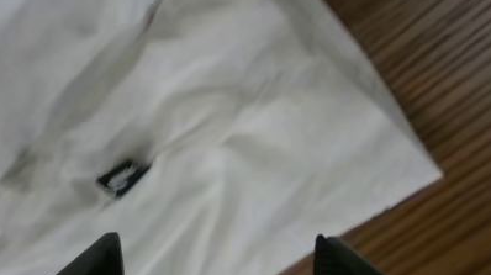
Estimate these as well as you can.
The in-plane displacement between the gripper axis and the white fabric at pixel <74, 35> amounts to 5 cm left and 4 cm up.
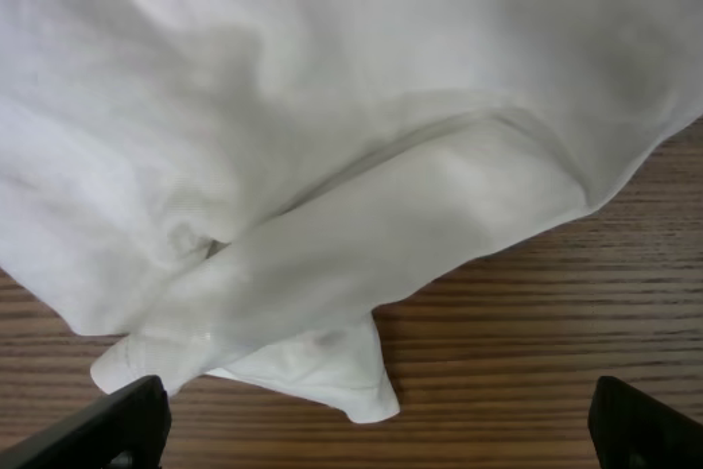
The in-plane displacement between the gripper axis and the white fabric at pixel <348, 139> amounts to 1 cm left and 4 cm up.
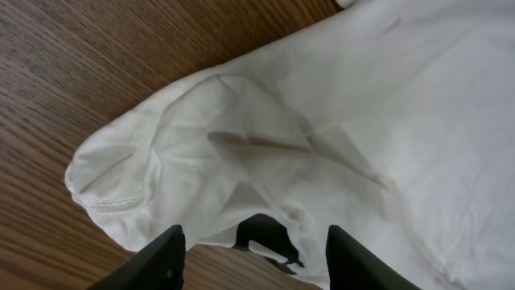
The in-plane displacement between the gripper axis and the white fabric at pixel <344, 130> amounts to 6 cm right and 1 cm up.
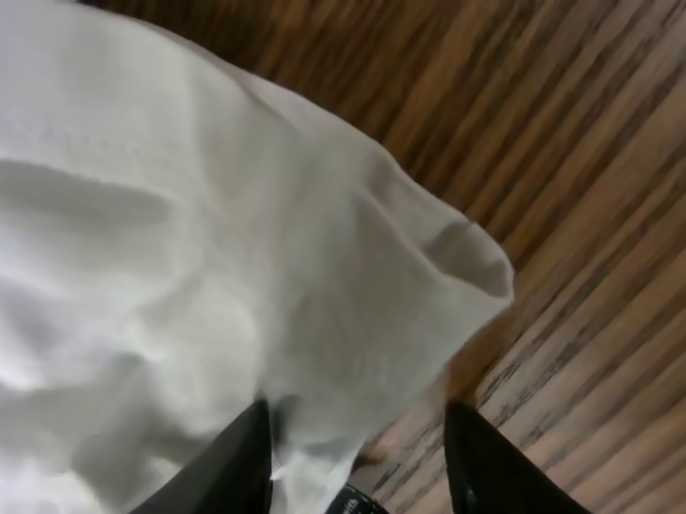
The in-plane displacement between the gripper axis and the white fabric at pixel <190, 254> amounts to 3 cm left and 4 cm up.
